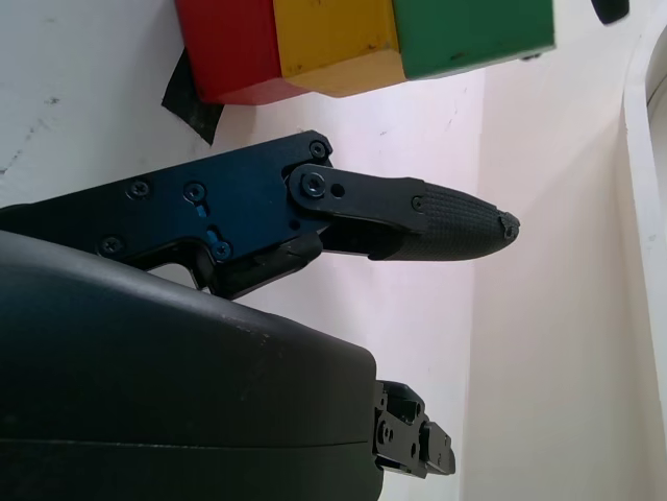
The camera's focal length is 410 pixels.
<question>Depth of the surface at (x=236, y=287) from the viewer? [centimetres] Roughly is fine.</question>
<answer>Somewhere near 8 cm.</answer>
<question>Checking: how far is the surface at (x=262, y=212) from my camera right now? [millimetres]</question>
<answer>The camera is 85 mm from the surface at (x=262, y=212).</answer>
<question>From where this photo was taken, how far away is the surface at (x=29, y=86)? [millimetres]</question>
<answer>About 123 mm from the camera.</answer>
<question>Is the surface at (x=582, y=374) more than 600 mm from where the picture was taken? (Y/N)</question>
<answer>N.</answer>
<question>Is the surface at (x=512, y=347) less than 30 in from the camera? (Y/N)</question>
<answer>Y.</answer>
